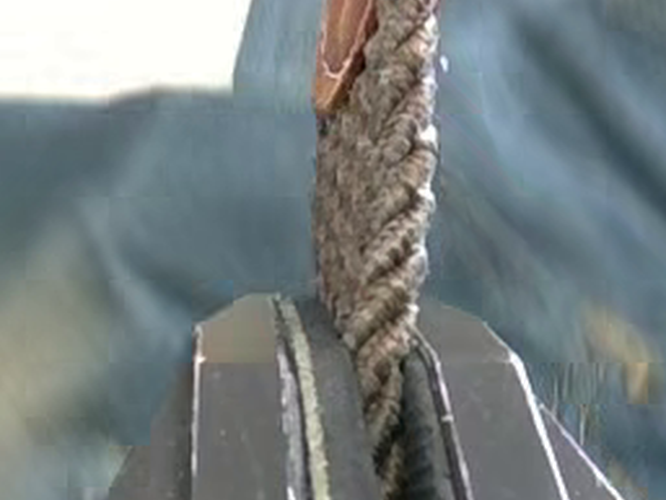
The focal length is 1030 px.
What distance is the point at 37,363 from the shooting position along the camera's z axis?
224 millimetres

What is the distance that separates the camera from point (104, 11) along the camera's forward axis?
14.54 inches

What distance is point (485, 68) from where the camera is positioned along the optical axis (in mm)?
254

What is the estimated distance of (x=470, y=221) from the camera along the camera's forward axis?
0.727ft

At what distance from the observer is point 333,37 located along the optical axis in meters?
0.091

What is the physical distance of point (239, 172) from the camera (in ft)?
0.735

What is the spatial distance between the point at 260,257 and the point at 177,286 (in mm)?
19

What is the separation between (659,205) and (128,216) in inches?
4.52

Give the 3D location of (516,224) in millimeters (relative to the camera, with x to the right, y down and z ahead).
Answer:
(39, -5, 220)

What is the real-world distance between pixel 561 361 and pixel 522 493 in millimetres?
141

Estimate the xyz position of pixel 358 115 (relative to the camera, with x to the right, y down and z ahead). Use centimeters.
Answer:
(0.2, -1.1, 8.3)

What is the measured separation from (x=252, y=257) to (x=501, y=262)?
0.052 m

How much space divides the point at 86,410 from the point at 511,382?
14.8 cm

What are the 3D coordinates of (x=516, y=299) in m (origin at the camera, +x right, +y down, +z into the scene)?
(0.037, 0.010, 0.211)

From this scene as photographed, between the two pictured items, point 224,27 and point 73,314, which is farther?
point 224,27

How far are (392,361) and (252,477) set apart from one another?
1.6 centimetres

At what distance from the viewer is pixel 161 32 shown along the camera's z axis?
35.3cm

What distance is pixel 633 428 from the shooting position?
0.629 feet

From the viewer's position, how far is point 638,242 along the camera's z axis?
0.713 ft
